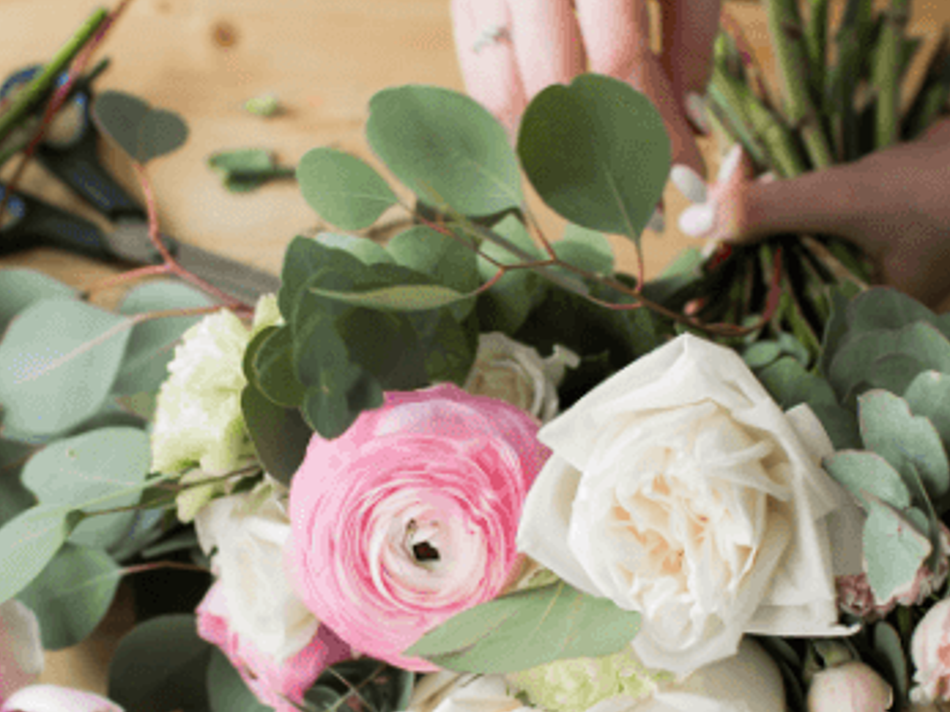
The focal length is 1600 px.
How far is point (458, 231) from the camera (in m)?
0.450
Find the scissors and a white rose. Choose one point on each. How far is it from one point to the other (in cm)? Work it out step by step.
Scissors: at (88, 187), depth: about 64.2 cm
White rose: at (694, 507), depth: about 38.2 cm
Gap across the image: about 23.0 cm
Depth gap = 64.2 - 38.2 = 26.0 cm
Total distance = sqrt(gap across the image^2 + depth gap^2) = sqrt(23.0^2 + 26.0^2) = 34.7 cm
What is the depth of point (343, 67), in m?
0.684
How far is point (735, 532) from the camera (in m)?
0.380
